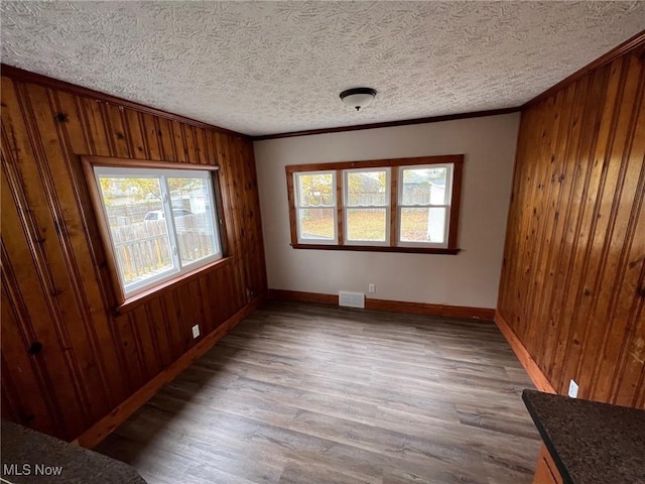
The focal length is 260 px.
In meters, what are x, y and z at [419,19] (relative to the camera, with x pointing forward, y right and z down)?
(1.07, 0.41, -0.93)

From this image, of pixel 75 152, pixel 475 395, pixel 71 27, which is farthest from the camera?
pixel 475 395

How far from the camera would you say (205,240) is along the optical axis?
2.92 metres

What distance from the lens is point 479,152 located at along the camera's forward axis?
9.10 ft

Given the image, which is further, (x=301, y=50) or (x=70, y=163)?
(x=70, y=163)

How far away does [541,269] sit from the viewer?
84.6 inches

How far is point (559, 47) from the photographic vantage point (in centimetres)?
136

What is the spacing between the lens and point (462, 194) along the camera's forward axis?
2900mm

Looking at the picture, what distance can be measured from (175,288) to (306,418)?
1603 mm

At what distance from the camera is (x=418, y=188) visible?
304cm

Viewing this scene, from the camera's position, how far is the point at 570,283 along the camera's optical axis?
1.77m

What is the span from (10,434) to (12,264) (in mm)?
891

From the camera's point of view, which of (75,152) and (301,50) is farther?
(75,152)

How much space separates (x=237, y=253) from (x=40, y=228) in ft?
6.23

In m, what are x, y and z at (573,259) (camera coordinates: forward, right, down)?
(1.75, 1.72, 0.12)

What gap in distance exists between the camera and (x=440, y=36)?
1.21 metres

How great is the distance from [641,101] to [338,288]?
3.06 m

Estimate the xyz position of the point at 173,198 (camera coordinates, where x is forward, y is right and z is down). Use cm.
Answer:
(247, -143, -42)

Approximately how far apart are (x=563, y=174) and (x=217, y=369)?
11.0 feet

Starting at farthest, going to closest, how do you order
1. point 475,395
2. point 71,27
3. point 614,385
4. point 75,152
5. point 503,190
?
point 503,190, point 475,395, point 75,152, point 614,385, point 71,27

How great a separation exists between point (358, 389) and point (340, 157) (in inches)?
99.6

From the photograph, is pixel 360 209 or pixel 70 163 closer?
pixel 70 163

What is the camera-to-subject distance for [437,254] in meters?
3.13
